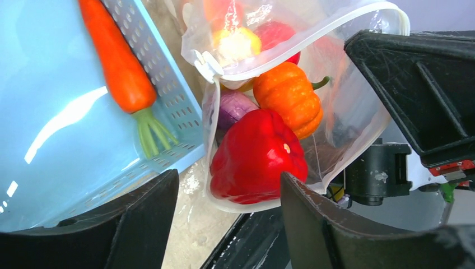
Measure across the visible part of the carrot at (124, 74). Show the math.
Actual size ≈ 4.0 cm
Opposite edges: (106, 84), (141, 65)
Size in pixels = √((141 − 106)² + (84 − 65)²) = 40 px
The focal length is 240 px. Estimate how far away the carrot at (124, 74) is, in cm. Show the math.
Distance from the camera = focal length × actual size / size in pixels = 240 × 4.0 / 40 = 24.0 cm
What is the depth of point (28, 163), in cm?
22.8
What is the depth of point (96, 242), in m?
0.063
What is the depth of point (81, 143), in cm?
25.0
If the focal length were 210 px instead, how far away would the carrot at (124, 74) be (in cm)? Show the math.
Distance from the camera = focal length × actual size / size in pixels = 210 × 4.0 / 40 = 21.0 cm
